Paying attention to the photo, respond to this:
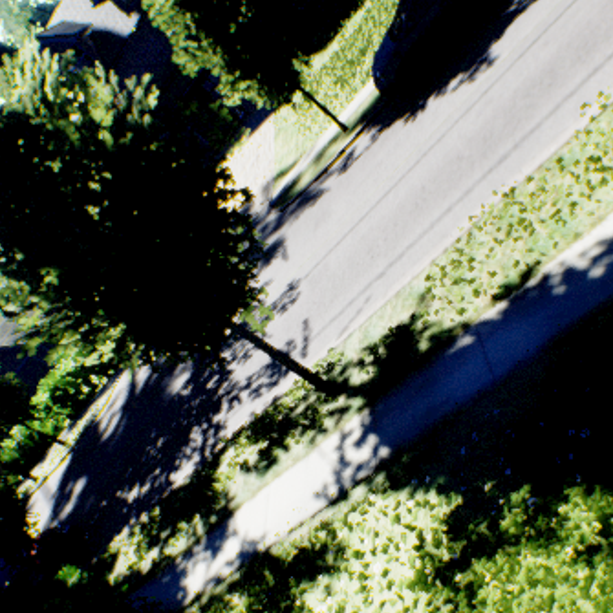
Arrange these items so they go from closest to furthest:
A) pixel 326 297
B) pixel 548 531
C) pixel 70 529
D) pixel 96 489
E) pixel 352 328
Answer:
pixel 548 531
pixel 352 328
pixel 326 297
pixel 70 529
pixel 96 489

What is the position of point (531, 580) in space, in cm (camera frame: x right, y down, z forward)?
(169, 206, 408)

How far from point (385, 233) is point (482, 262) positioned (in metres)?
3.76

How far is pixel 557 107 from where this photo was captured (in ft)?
28.2

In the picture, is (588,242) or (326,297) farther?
(326,297)

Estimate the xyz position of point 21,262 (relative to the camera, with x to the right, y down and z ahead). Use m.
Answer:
(-3.16, -0.45, 7.01)

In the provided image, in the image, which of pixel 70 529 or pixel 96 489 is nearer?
pixel 70 529

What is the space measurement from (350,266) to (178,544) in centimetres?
600

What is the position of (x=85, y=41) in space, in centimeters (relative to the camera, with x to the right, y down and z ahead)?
(-1181, -1422, 3481)

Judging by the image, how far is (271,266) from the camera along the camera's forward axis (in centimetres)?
1618

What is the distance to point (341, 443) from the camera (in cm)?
774

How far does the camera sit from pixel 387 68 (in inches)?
583

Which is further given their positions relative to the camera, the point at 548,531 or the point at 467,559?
the point at 467,559

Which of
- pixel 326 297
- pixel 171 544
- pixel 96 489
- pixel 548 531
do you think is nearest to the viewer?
pixel 548 531

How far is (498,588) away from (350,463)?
3134 millimetres

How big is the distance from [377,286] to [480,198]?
223 centimetres

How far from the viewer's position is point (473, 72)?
12.3m

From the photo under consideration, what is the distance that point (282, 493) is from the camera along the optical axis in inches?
325

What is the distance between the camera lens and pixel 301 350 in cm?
1111

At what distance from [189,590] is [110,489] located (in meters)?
8.29

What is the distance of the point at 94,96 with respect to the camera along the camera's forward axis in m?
6.60

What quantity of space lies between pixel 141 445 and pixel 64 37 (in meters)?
25.7

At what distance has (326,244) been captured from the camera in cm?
1350
